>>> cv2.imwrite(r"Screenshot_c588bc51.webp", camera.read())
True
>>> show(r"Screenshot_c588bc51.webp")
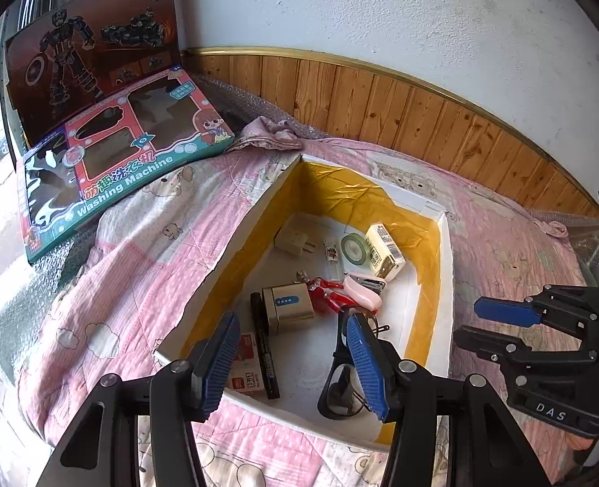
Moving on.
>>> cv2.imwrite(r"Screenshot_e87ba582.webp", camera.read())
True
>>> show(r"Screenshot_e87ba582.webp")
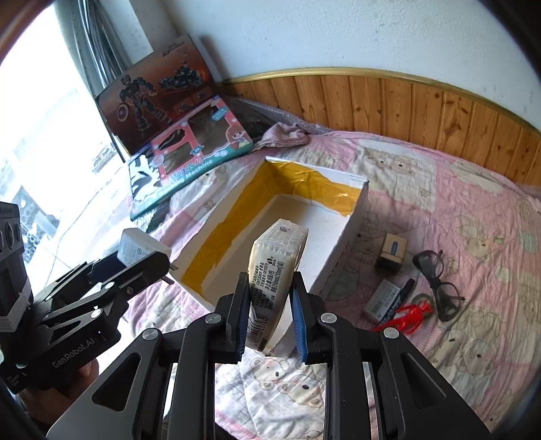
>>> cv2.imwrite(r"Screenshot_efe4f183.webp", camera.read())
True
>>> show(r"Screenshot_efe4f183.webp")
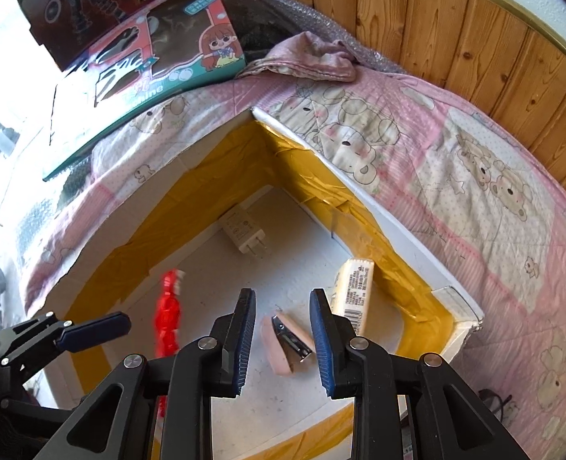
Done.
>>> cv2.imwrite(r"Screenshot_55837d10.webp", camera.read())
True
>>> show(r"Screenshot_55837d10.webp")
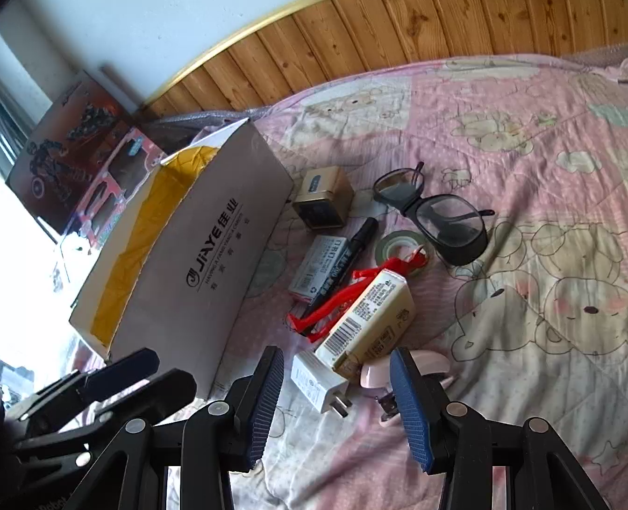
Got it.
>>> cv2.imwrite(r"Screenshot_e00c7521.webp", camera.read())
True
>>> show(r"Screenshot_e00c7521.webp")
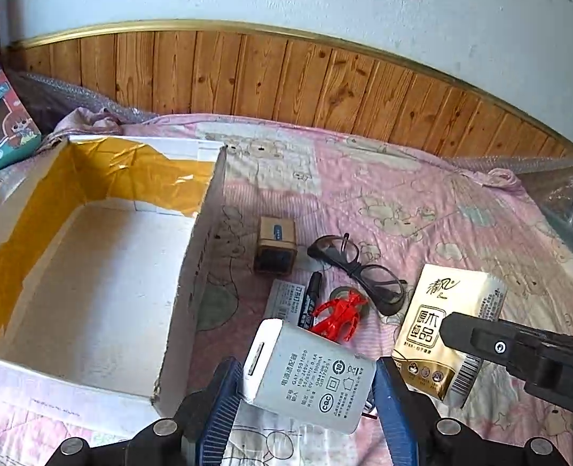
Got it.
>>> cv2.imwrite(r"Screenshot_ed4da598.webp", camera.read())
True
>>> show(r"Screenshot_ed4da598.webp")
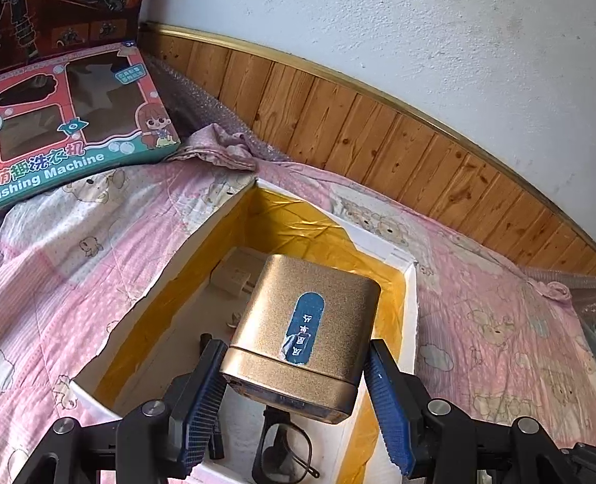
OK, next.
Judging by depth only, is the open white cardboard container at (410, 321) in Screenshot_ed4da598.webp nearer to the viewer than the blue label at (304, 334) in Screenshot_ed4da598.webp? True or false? false
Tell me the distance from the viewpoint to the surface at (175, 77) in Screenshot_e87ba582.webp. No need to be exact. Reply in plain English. 588 mm, roughly.
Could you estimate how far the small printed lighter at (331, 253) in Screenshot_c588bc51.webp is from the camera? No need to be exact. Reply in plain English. Around 375 mm.
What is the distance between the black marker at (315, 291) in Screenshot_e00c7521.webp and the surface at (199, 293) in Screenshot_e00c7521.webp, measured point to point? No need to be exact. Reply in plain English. Straight line: 135 mm.
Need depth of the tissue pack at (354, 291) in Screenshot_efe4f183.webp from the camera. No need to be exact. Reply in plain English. About 183 mm.
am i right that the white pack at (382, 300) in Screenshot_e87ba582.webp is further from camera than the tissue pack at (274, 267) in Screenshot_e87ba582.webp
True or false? true
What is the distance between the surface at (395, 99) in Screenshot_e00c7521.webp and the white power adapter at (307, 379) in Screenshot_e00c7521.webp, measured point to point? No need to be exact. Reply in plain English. 711 mm or so.
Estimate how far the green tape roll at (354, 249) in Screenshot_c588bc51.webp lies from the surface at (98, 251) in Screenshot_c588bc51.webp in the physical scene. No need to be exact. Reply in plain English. ~431 mm
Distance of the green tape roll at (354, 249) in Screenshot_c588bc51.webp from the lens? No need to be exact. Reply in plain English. I'd estimate 390 mm.
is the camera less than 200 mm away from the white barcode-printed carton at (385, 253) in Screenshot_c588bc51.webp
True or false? false
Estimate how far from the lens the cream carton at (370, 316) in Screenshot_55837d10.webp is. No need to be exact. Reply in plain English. The cream carton at (370, 316) in Screenshot_55837d10.webp sits about 178 mm away.
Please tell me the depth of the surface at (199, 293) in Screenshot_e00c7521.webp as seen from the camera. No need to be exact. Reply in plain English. About 323 mm.
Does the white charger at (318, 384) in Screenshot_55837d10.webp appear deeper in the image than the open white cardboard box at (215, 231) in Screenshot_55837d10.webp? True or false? false
